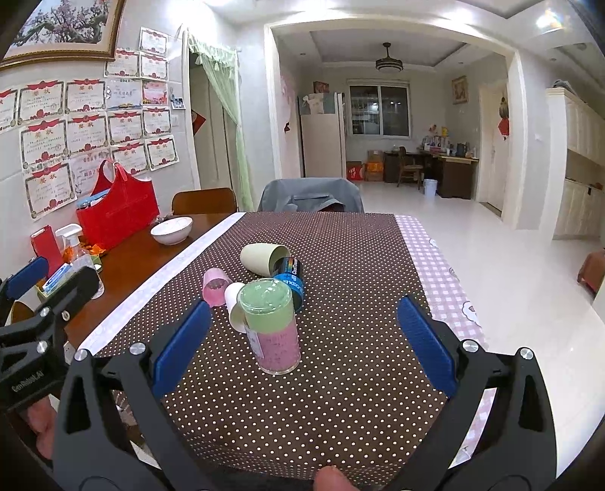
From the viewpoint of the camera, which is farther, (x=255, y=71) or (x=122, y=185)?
(x=255, y=71)

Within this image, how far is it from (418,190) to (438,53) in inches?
104.91

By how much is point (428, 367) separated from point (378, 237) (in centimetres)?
63.1

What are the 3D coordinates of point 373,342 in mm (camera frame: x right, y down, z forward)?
(111, 175, 335)

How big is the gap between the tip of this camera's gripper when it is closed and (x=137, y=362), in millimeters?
94

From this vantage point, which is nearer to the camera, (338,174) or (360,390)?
(360,390)

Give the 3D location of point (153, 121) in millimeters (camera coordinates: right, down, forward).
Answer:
(-949, -704, 1126)

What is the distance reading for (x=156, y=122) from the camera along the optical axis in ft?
3.804

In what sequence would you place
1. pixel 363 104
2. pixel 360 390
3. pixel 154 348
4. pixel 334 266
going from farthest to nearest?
pixel 363 104 → pixel 334 266 → pixel 360 390 → pixel 154 348

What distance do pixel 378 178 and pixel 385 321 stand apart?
15.381 ft

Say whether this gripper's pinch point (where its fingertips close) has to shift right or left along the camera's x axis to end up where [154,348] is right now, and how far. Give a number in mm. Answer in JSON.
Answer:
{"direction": "left", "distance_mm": 58}

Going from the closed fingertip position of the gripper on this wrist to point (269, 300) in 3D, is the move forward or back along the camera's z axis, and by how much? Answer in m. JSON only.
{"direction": "forward", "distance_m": 0.130}

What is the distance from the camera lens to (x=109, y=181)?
2.852ft

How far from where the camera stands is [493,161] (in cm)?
273.6

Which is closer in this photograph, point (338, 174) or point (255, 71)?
point (255, 71)

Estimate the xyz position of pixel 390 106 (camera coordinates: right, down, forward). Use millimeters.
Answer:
(1858, -2722, 4252)

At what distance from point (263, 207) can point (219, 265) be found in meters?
0.641

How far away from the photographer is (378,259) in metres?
0.565

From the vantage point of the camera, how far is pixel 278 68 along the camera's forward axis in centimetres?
222.9

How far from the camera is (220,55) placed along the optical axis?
65.19 inches

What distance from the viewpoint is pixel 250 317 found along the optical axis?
0.250m

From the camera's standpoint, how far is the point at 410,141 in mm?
4432

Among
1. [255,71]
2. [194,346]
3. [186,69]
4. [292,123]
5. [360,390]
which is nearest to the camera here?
[194,346]

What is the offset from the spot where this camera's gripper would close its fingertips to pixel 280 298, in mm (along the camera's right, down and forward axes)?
(-28, 40, 133)

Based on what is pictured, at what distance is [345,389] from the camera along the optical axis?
261 mm

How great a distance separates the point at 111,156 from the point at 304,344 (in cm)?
126.7

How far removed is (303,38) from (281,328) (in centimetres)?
366.9
